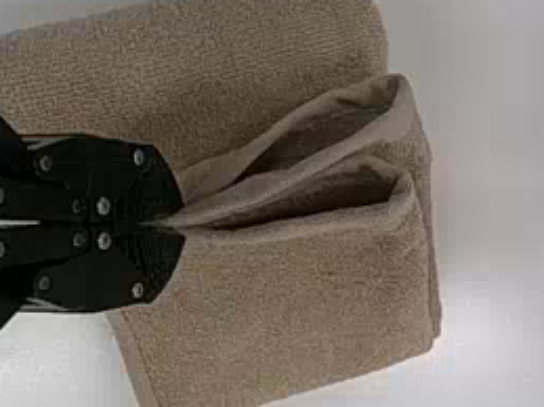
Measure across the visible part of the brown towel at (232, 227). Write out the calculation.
True size ≈ 22.5 cm
Edges: (158, 1), (288, 396)
Size in the image = √((288 − 158)² + (396 − 1)²) = 416 px
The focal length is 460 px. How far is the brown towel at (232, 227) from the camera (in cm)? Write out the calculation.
Distance = focal length × true size ÷ size in the image = 460 × 22.5 ÷ 416 = 24.9 cm
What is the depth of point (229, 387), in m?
0.269
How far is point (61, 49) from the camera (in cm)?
19.9
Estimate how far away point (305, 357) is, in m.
0.270
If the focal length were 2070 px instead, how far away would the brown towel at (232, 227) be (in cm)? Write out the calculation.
Distance = focal length × true size ÷ size in the image = 2070 × 22.5 ÷ 416 = 112.0 cm
